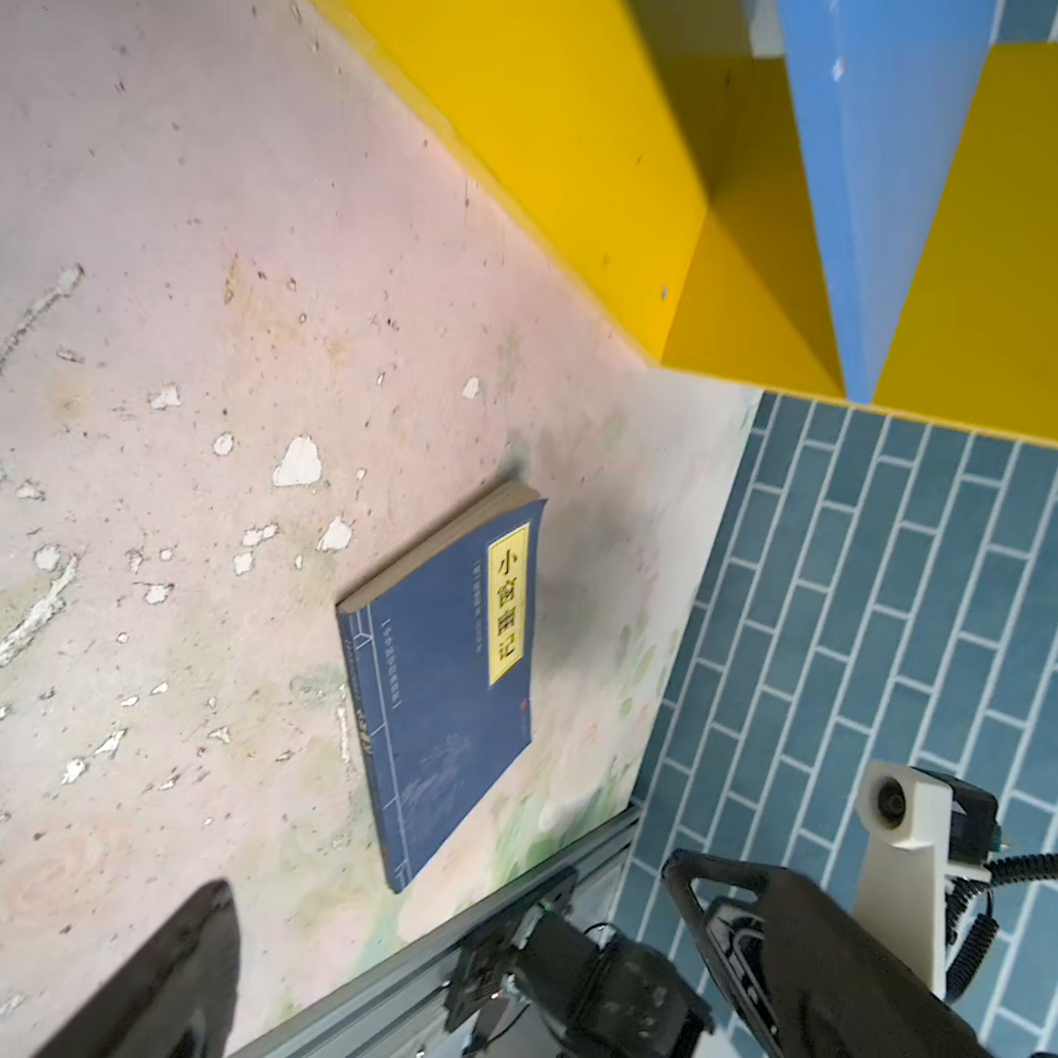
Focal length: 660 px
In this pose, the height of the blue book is 0.7in.
